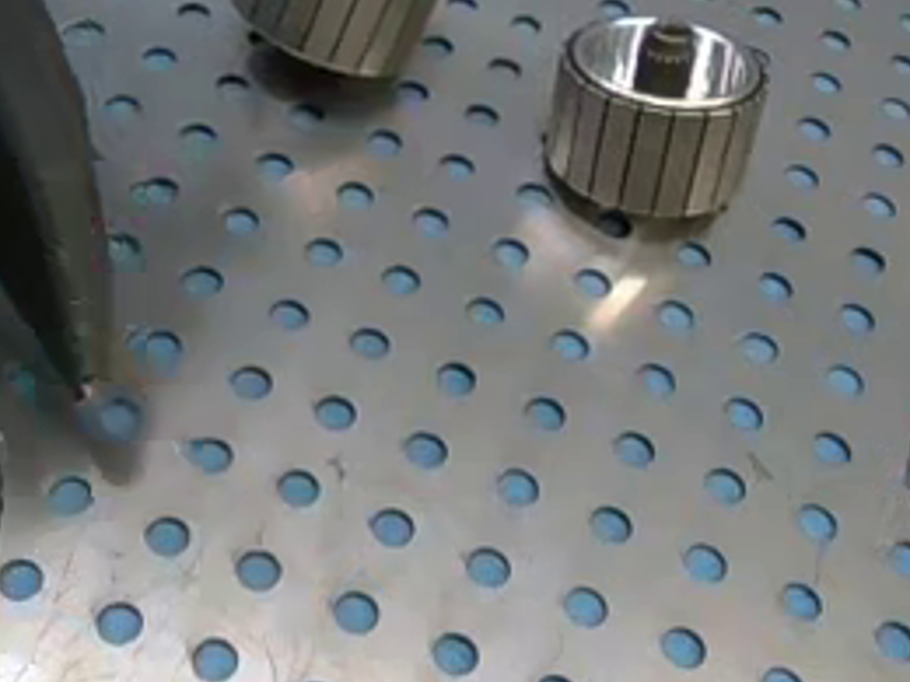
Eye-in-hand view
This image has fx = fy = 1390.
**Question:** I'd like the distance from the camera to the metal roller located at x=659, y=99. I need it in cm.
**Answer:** around 22.9 cm

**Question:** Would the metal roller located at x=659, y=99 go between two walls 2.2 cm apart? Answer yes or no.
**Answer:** no

